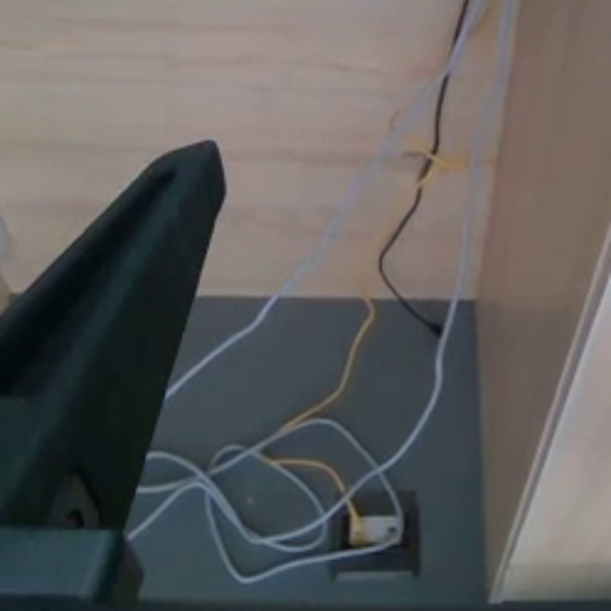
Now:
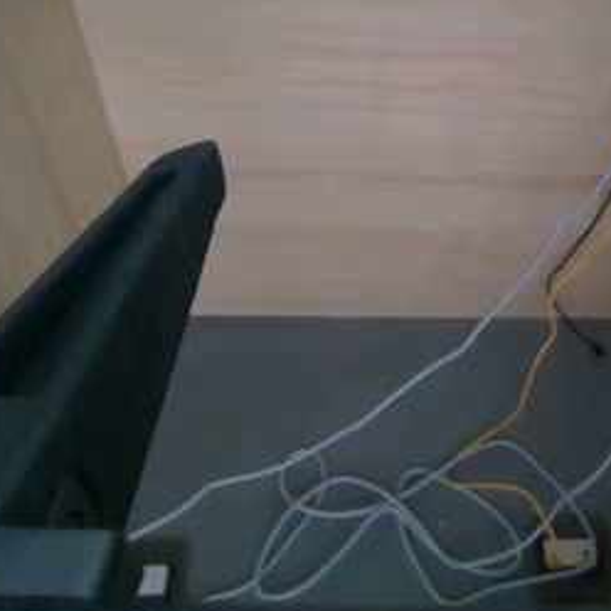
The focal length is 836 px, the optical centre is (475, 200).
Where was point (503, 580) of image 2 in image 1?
[305, 555]
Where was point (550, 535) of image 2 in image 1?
[351, 511]
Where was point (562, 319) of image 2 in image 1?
[396, 299]
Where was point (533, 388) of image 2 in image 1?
[364, 367]
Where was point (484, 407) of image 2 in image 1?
[311, 385]
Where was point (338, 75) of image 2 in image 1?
[125, 45]
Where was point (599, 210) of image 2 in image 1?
[419, 188]
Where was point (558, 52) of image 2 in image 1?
[341, 25]
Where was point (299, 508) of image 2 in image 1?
hidden
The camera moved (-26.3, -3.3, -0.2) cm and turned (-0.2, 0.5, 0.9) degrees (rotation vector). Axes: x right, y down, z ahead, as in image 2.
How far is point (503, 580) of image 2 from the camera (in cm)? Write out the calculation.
In image 1: (305, 555)
Lens distortion: small
With the camera's turn undone = (305, 555) rotated by (0.2, -0.5, -0.9) degrees = (303, 555)
Parallax in x = 303 - 503 = -200 px
Pixels from centre = 303 - 475 = -172 px
Depth = (focal length × move right - pixels from centre × move ahead) / parallax = (836 × (-26.3) - (-172) × (-0.2)) / (-200) = (-21986.8 - 34.4) / (-200) = -22021.2 / (-200) = 110.1 cm
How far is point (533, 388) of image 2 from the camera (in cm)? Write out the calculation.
In image 1: (364, 367)
Lens distortion: small
With the camera's turn undone = (364, 367) rotated by (0.2, -0.5, -0.9) degrees = (359, 366)
Parallax in x = 359 - 533 = -174 px
Pixels from centre = 359 - 475 = -116 px
Depth = (focal length × move right - pixels from centre × move ahead) / parallax = (836 × (-26.3) - (-116) × (-0.2)) / (-174) = (-21986.8 - 23.2) / (-174) = -22010 / (-174) = 126.5 cm
